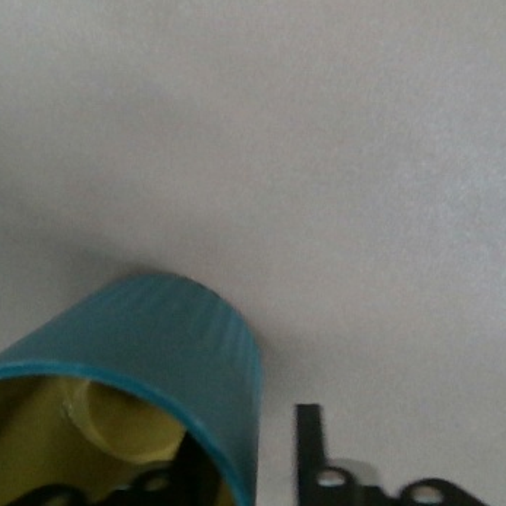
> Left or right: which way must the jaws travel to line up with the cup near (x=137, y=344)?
left
